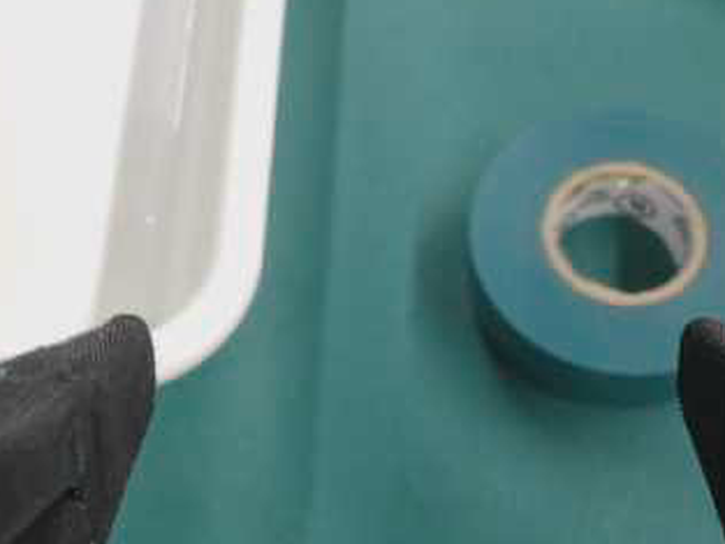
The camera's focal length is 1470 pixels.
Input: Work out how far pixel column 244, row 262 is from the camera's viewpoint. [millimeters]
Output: Relative to the camera, pixel column 244, row 262 sits at a depth of 304 millimeters.
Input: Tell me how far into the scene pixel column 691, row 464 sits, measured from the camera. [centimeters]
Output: The depth of pixel column 691, row 464 is 32.6 centimeters.
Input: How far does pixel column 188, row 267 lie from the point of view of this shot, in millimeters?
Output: Relative to the camera, pixel column 188, row 267 sits at a depth of 327 millimeters.
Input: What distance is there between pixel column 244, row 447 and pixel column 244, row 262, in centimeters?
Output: As the crow flies, pixel column 244, row 447 to pixel column 244, row 262 is 4.8 centimeters.
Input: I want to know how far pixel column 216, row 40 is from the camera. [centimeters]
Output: From the viewpoint of this photo, pixel column 216, row 40 is 35.5 centimeters away.
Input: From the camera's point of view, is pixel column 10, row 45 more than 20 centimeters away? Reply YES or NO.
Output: YES
